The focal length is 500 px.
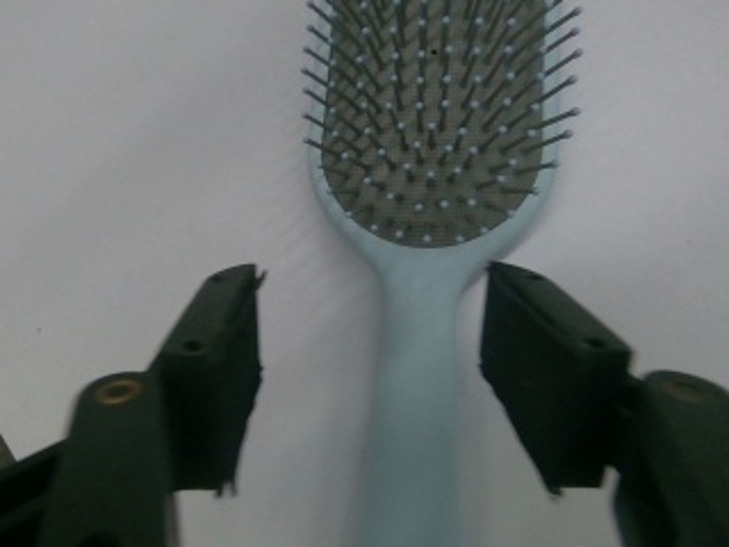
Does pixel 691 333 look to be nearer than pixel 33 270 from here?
Yes

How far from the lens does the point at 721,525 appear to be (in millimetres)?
50

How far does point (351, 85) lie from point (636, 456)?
118 millimetres

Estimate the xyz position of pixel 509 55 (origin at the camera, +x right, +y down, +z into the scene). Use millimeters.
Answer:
(39, -59, 136)

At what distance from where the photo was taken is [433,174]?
0.484 feet

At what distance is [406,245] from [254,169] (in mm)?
60

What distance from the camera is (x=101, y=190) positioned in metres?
0.172

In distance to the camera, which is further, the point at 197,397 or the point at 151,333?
the point at 151,333

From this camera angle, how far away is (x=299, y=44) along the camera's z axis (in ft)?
0.552

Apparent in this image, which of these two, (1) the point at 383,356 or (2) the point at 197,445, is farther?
(1) the point at 383,356

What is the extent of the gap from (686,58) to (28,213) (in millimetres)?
226

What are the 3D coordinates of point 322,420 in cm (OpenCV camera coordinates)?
(-1.4, 4.7, 15.8)

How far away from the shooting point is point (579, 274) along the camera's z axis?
0.154 meters

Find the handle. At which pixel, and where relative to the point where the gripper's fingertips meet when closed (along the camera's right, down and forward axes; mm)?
[413,388], offset (14, 25, 28)

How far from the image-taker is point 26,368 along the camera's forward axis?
0.555 feet

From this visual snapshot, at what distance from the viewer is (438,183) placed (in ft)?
0.484

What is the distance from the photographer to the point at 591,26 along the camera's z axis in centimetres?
15.9

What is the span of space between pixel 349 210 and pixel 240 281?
0.208 feet
